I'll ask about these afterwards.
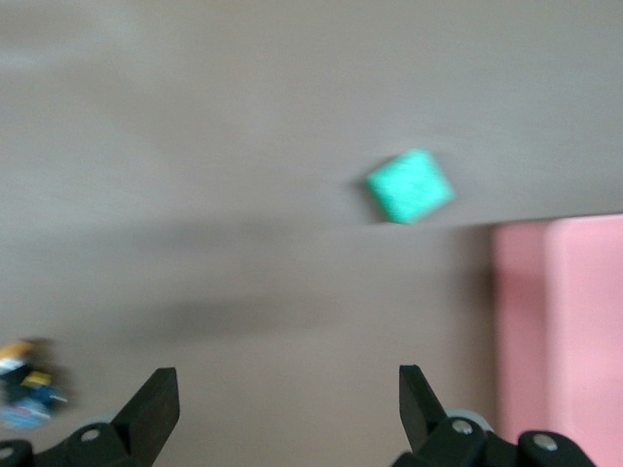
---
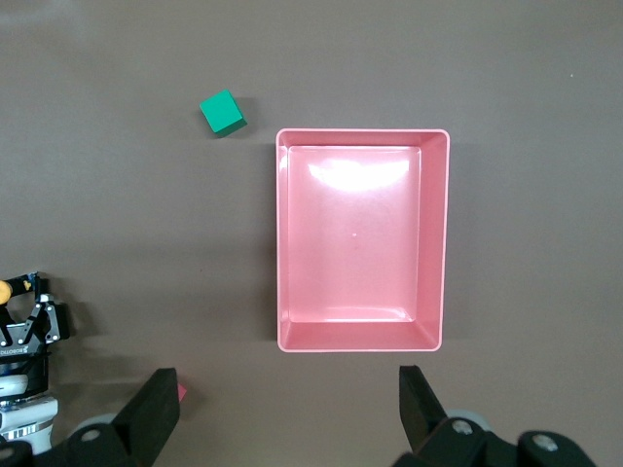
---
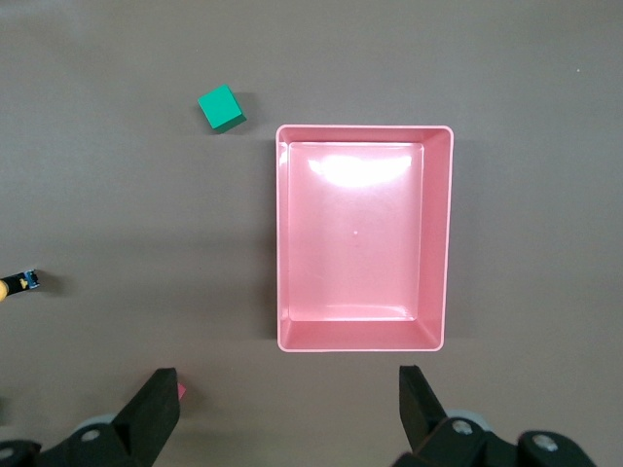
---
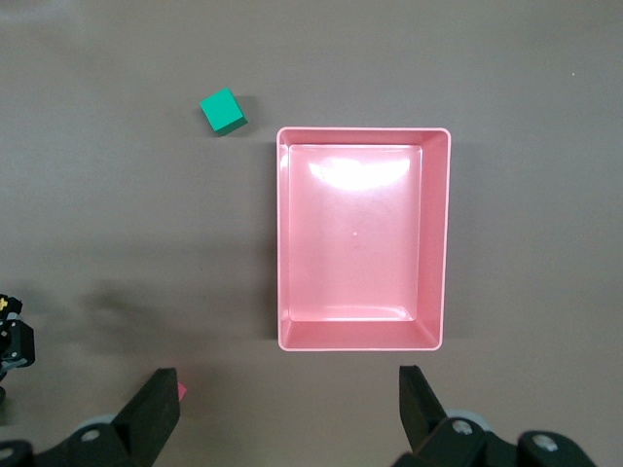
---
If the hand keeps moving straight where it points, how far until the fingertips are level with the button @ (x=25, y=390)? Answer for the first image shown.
approx. 7.3 inches
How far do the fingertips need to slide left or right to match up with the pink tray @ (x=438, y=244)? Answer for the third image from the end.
7.8 inches to the right
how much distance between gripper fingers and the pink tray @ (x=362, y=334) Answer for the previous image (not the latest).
approx. 17.4 inches
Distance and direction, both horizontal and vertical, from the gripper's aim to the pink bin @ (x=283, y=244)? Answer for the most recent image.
1.2 inches to the left, 0.0 inches up
